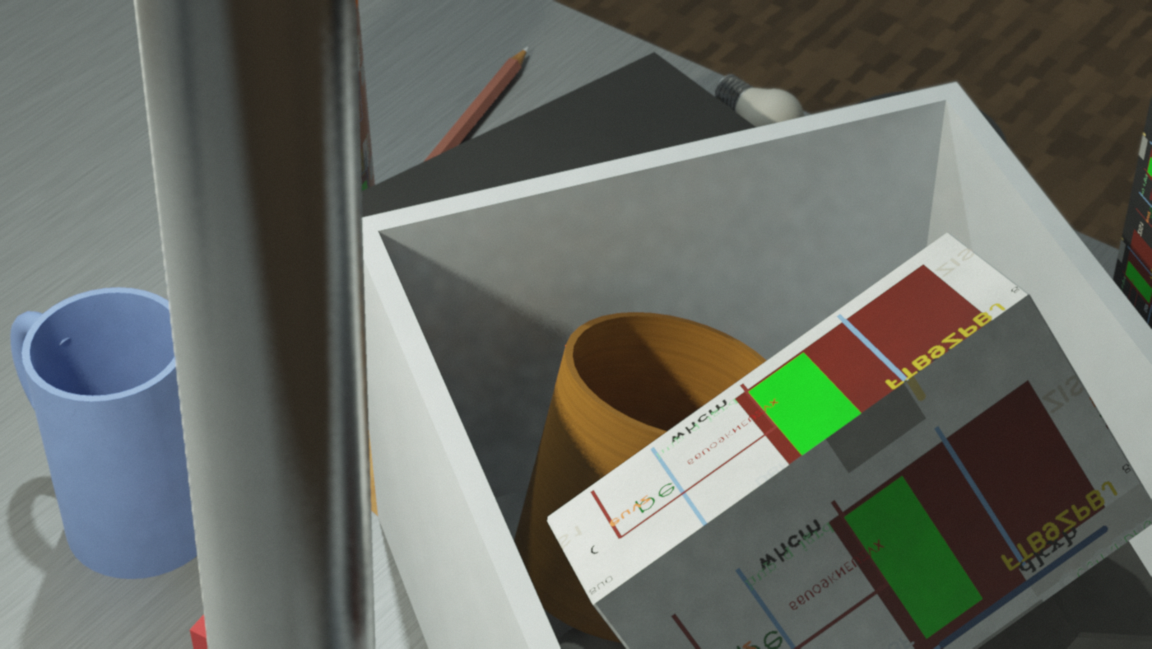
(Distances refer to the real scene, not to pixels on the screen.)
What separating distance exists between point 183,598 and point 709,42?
5.959 ft

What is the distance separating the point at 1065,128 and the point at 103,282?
1668mm

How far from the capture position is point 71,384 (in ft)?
3.105

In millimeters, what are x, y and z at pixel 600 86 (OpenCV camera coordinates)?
(12, -120, 1126)

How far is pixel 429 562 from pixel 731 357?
14.8cm

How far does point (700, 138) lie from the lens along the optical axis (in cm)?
109.4

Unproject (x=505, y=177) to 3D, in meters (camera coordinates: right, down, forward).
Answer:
(-0.034, -0.071, 1.073)

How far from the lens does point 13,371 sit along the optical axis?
104.7cm

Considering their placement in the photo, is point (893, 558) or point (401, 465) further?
point (401, 465)

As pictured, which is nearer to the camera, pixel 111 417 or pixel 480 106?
pixel 111 417

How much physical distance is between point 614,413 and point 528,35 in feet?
1.478

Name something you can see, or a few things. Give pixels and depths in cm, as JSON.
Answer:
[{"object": "bulb", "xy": [758, 102], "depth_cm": 114.5}]

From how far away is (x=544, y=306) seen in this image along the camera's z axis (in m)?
0.914

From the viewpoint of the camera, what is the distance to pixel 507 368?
36.64 inches

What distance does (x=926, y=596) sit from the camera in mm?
692

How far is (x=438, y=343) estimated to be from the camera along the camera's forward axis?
908 mm

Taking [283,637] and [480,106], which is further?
[480,106]

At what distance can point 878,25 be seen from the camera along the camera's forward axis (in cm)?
269.5
